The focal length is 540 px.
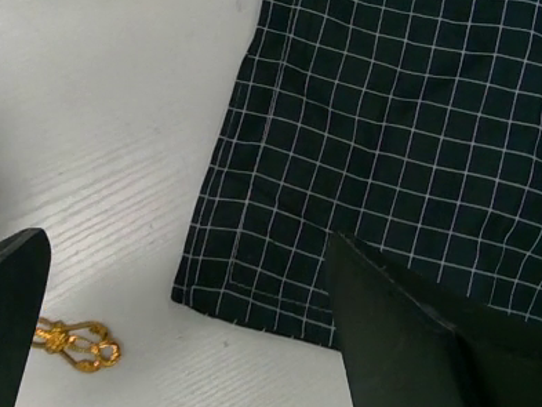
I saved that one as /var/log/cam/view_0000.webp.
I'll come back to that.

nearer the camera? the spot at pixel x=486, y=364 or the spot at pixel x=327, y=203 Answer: the spot at pixel x=486, y=364
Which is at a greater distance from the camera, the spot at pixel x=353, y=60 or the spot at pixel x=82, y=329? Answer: the spot at pixel x=353, y=60
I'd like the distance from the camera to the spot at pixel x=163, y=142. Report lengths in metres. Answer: 0.291 m
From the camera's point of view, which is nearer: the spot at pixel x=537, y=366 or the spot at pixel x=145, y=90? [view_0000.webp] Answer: the spot at pixel x=537, y=366
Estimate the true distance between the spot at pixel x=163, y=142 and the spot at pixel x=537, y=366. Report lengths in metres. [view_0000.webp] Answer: 0.252 m
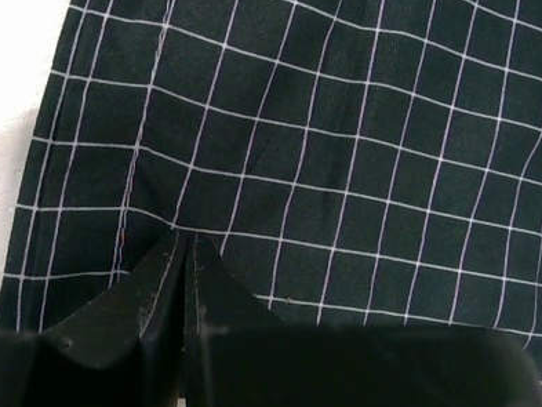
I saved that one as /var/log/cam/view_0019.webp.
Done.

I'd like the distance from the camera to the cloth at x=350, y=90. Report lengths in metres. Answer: 0.159 m
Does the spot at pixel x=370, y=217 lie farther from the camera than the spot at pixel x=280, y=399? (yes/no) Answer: yes
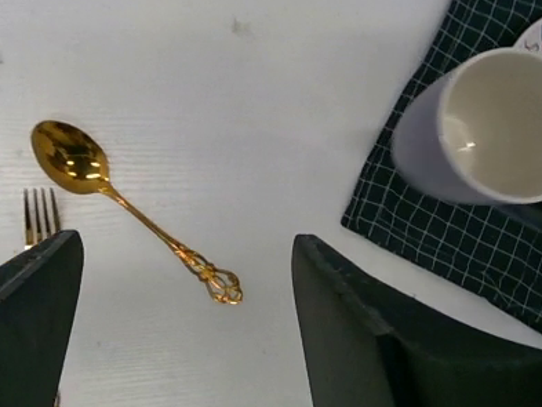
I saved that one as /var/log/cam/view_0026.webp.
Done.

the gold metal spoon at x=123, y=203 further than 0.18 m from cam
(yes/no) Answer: yes
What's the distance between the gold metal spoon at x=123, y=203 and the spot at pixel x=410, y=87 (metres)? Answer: 0.266 m
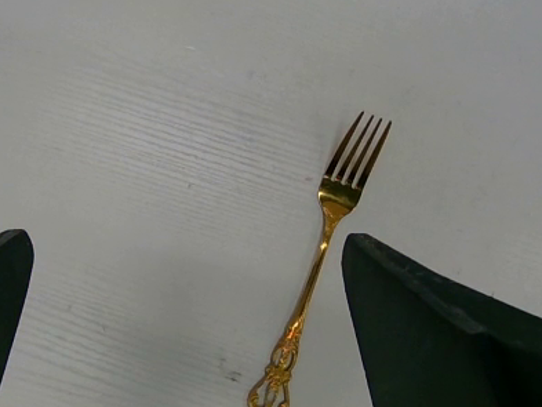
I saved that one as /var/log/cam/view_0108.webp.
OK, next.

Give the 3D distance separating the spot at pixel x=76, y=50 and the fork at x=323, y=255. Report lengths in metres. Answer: 0.201 m
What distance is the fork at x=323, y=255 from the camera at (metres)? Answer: 0.344 m
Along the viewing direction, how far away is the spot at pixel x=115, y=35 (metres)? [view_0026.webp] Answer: 0.411 m
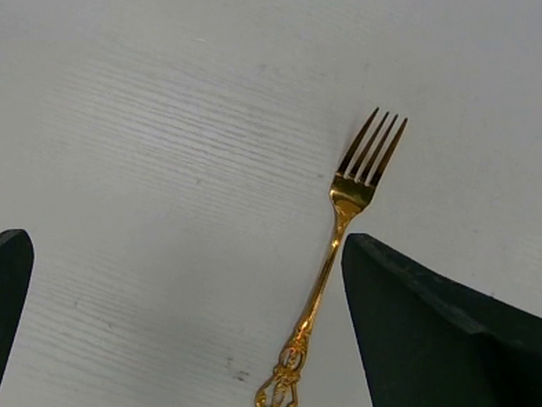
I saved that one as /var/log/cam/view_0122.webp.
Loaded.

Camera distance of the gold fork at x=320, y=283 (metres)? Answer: 0.335 m
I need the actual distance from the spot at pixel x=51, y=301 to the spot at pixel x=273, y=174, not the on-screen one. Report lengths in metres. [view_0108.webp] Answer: 0.158 m
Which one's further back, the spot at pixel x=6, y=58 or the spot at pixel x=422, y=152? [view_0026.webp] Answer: the spot at pixel x=6, y=58
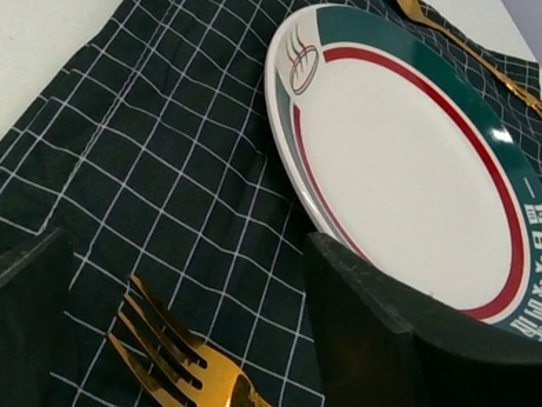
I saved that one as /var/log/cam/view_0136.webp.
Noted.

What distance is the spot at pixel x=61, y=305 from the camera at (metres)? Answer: 0.143 m
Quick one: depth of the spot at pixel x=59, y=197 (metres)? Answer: 0.166 m
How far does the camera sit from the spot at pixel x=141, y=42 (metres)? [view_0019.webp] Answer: 0.131 m
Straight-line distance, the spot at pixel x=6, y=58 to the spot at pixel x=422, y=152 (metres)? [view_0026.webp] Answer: 0.306 m
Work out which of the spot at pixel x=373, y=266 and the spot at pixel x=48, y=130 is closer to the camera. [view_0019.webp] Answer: the spot at pixel x=48, y=130
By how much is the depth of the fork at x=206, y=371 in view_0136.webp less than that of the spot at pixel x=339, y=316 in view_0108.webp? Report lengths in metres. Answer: 0.177 m
